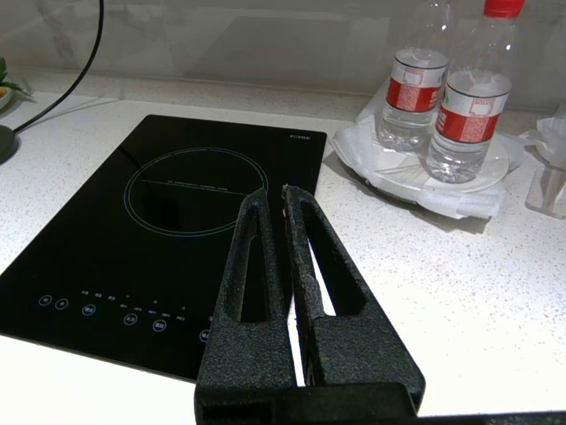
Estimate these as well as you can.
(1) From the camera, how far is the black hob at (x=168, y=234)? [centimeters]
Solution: 45.8 centimeters
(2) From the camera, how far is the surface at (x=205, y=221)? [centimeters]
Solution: 47.6 centimeters
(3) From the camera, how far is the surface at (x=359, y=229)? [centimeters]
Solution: 48.1 centimeters
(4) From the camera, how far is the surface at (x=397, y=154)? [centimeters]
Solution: 53.6 centimeters
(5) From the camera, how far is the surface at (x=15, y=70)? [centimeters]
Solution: 74.0 centimeters
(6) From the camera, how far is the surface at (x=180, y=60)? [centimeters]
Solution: 67.8 centimeters
